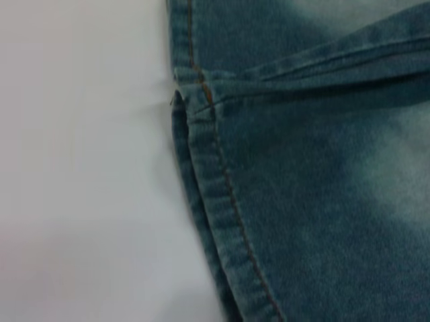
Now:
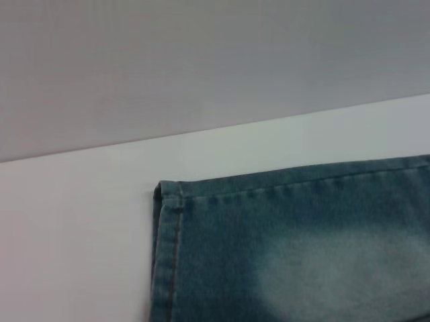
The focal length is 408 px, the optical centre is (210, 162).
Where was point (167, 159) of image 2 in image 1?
out of view
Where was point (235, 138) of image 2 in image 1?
out of view
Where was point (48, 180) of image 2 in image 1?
out of view
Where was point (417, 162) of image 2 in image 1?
out of view
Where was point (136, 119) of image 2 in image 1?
out of view
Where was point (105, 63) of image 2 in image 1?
out of view
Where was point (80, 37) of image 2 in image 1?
out of view
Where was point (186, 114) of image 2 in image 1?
out of view
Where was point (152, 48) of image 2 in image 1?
out of view
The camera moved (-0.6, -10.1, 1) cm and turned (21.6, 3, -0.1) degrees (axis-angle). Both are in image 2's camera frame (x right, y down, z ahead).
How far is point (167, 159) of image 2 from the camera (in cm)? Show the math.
Match in image 1: out of view, so can't triangulate
Depth ≈ 42.4 cm
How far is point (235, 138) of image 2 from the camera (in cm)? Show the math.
Match in image 1: out of view, so can't triangulate
Depth ≈ 44.5 cm
